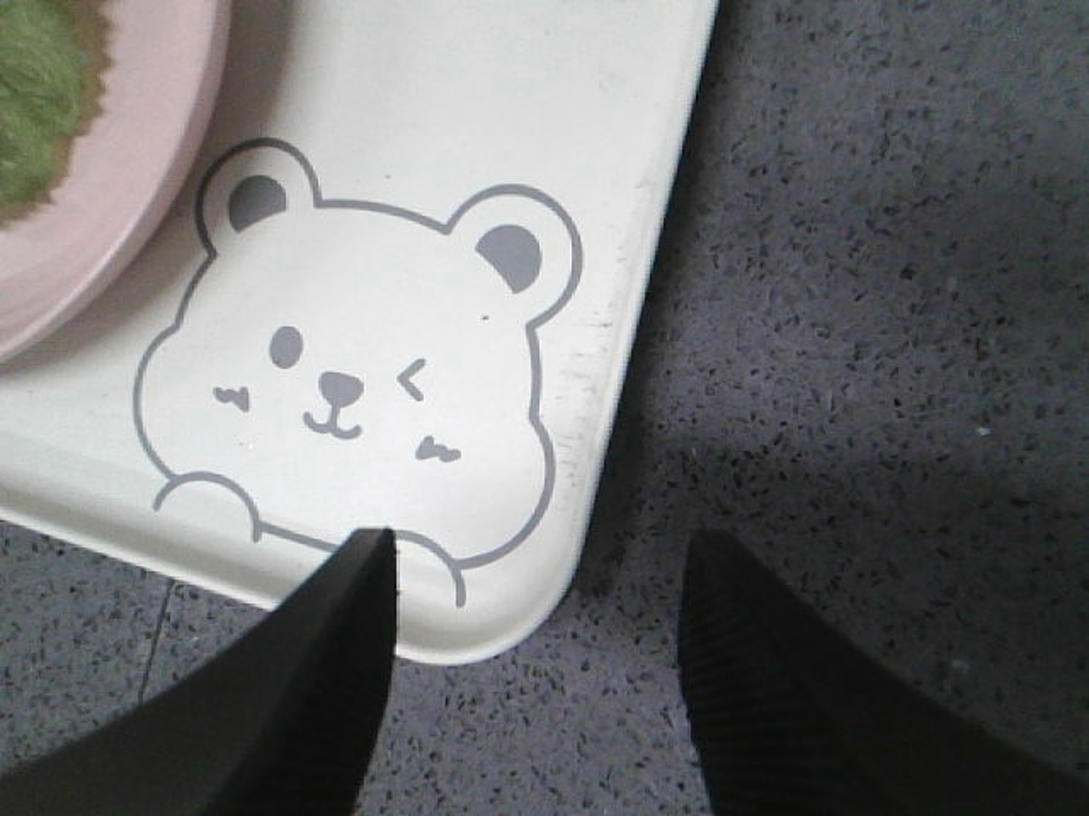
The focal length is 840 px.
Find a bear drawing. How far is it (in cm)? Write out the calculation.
Pixel: (359, 391)
Endpoints: (309, 542), (413, 211)
Size in pixels = √((413 − 309)² + (542 − 211)²) = 347 px
Actual size ≈ 8.3 cm
Distance from the camera = focal length × actual size ÷ size in pixels = 840 × 8.3 ÷ 347 = 20.1 cm
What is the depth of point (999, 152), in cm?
17.4
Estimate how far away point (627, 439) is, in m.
0.19
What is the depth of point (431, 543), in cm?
19.3
